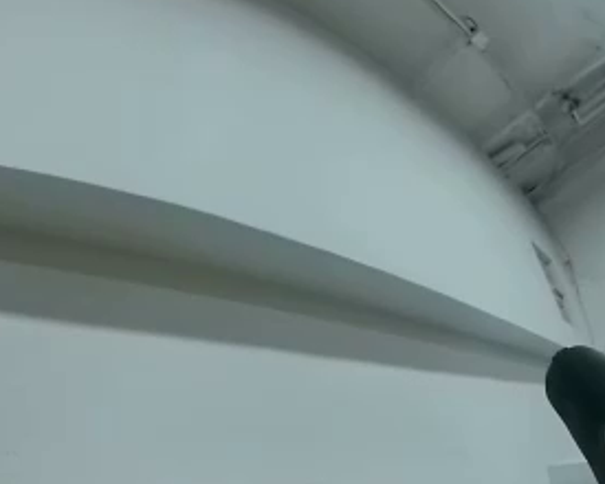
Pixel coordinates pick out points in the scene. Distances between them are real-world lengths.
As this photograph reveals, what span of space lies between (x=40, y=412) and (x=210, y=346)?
307 mm

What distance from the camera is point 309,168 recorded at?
807mm

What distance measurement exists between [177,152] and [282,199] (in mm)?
217

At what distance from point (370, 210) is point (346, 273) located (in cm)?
21.9

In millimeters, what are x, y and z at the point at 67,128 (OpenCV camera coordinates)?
(-379, -207, 495)

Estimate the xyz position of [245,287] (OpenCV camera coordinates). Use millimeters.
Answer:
(-122, 94, 700)

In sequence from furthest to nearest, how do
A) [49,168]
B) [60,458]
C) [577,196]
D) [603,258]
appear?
[577,196]
[603,258]
[49,168]
[60,458]

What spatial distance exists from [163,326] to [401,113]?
4.851ft

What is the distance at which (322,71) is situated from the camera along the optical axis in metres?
1.299

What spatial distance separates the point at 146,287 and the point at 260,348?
252mm

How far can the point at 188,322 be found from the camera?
0.584 m

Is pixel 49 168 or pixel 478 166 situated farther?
pixel 478 166

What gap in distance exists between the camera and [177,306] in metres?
0.590

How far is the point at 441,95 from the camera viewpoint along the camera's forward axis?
2.182 meters

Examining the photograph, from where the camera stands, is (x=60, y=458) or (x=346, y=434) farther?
(x=346, y=434)

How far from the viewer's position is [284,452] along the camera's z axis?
528 mm

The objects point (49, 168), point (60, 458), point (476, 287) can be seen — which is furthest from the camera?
point (476, 287)

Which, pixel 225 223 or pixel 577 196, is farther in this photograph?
pixel 577 196

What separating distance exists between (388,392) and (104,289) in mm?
682

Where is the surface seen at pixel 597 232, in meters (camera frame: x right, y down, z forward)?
(2.474, -0.236, 2.350)

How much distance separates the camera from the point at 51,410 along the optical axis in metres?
0.377

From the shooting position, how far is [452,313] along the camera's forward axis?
0.950 m

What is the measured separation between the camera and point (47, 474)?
320 mm
